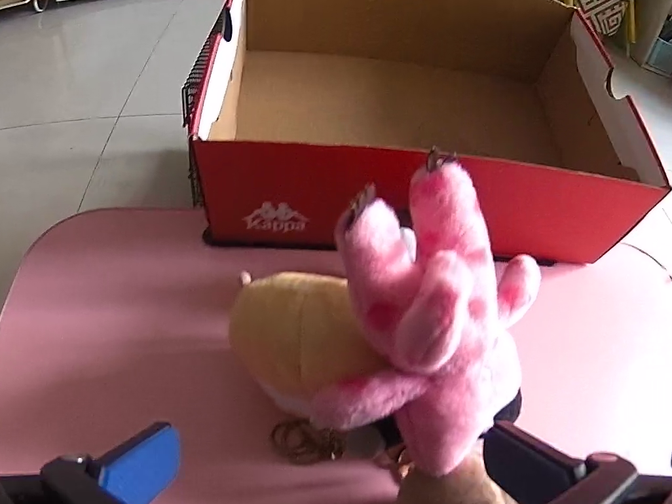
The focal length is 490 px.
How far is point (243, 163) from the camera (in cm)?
26.5
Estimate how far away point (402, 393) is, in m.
0.19
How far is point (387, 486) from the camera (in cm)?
26.0
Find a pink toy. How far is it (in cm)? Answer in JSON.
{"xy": [433, 309], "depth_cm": 14.4}
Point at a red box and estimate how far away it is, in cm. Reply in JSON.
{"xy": [332, 73], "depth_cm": 42.8}
